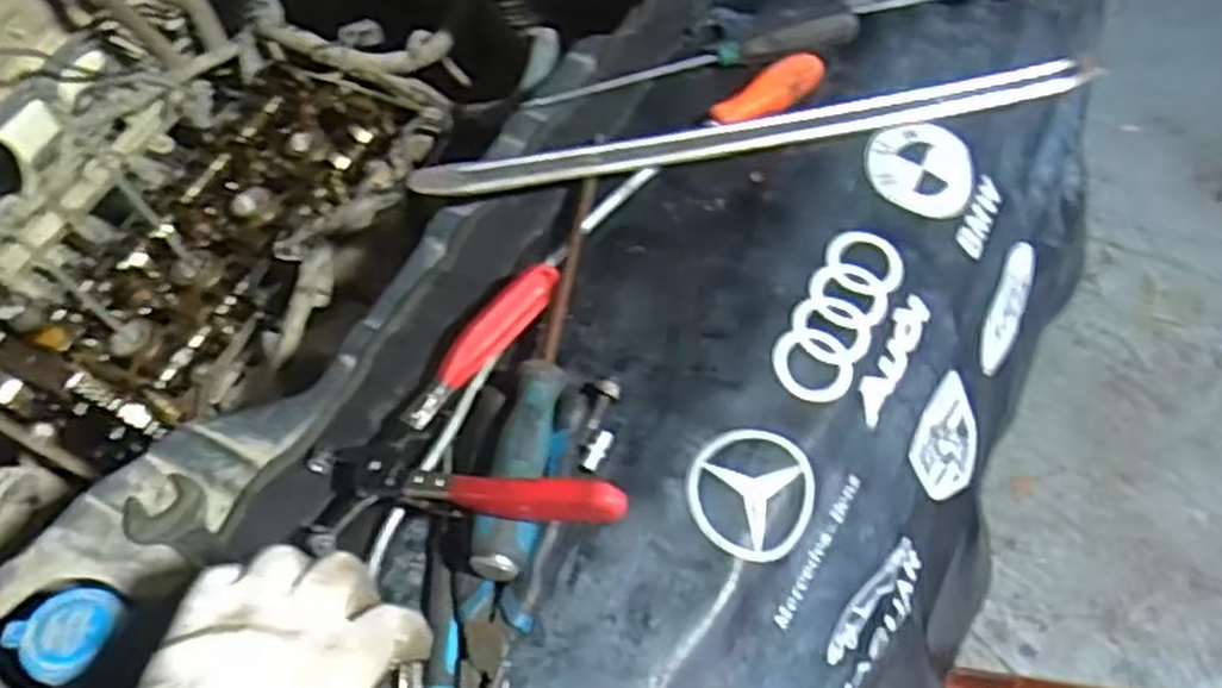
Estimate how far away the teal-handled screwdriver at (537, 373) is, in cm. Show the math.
Opposite edges: (585, 181), (504, 581)
True span across the view ≈ 24.0 cm
Span in the image = √((585 - 504)² + (581 - 181)²) = 408 px
Focal length ≈ 930 px
Depth = focal length · true span / span in the image = 930 · 24.0 / 408 = 54.7 cm
